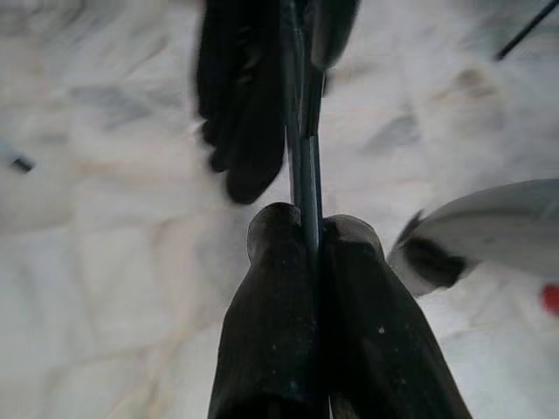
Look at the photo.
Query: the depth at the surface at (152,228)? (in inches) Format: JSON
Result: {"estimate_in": 32.1}
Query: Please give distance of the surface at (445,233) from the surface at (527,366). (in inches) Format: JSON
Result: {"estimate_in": 27.8}
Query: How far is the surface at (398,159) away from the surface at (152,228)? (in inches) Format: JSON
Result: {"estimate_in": 25.4}
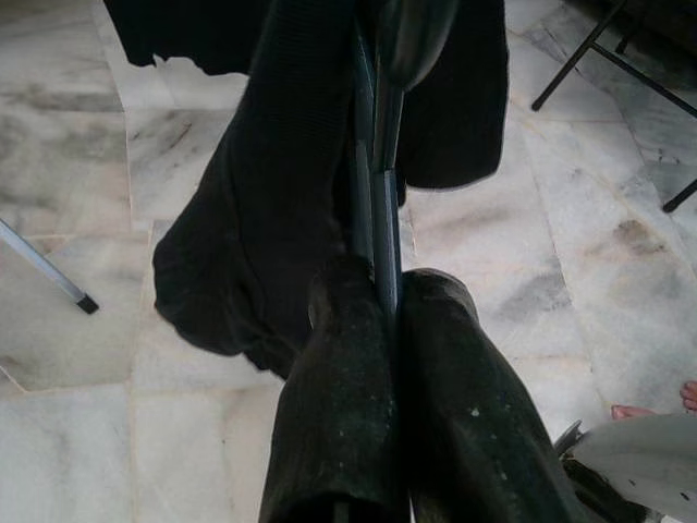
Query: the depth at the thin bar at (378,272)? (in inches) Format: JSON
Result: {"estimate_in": 3.2}
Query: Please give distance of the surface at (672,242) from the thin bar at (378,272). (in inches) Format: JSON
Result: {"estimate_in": 48.6}
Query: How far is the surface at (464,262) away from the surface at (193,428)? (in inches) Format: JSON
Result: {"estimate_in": 25.0}
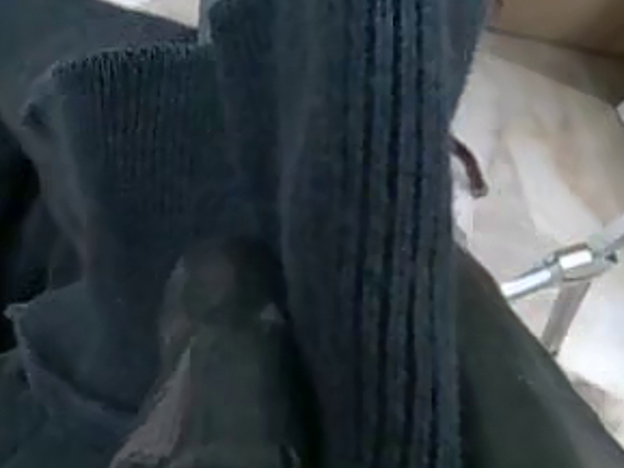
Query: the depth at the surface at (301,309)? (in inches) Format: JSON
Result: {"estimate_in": 2.5}
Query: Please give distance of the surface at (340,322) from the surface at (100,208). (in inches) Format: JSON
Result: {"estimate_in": 2.4}
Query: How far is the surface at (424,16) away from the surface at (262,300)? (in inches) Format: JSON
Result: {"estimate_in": 1.0}
